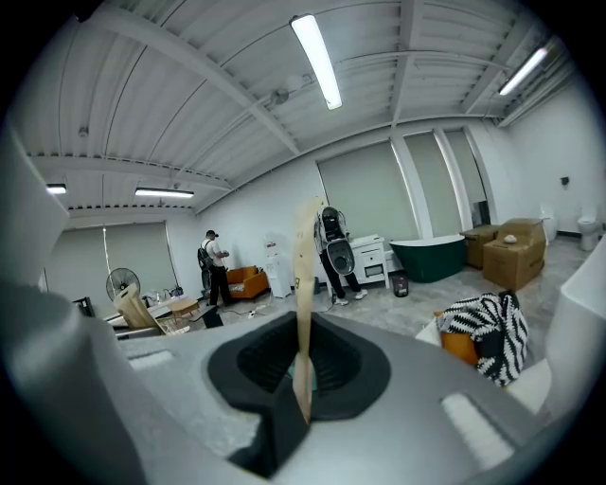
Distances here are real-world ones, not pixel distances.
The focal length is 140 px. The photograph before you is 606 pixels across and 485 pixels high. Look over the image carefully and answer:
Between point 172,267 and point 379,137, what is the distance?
6.09 m

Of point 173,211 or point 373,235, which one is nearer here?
point 373,235

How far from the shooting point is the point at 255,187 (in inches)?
129.29

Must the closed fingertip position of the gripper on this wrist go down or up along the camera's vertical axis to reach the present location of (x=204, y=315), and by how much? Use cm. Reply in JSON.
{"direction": "down", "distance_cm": 17.9}

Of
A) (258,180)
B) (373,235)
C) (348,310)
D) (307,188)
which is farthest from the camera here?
(258,180)

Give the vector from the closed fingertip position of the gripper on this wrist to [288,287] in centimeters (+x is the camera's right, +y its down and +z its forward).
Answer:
(-31.6, 92.2, 286.4)

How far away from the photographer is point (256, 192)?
3.29m

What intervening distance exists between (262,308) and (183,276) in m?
2.93

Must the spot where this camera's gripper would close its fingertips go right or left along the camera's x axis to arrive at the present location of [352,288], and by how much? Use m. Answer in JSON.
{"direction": "right", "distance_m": 0.754}

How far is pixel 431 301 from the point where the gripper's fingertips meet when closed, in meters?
2.07

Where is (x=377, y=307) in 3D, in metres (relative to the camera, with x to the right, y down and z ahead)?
(0.956, 0.848, 1.640)

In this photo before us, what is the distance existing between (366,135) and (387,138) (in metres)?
0.42

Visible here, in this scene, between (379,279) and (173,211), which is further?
(173,211)

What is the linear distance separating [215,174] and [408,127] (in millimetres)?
4195

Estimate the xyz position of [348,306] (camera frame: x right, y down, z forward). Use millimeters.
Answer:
(642, 912, 1872)

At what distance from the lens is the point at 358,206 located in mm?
2652

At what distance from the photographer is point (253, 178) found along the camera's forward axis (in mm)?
3071

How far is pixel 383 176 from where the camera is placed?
95.11 inches

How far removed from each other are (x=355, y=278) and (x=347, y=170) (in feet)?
6.84

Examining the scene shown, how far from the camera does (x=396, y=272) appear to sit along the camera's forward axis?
7.780ft

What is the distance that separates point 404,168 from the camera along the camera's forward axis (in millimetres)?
2156

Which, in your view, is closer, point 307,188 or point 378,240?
point 378,240

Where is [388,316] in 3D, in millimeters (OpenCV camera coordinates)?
(970, 854, 1382)

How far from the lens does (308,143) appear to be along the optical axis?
2.49m

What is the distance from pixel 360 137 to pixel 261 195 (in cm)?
249.4

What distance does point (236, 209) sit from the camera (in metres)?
3.54

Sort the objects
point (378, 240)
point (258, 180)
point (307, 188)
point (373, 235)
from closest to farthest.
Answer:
point (378, 240), point (373, 235), point (307, 188), point (258, 180)
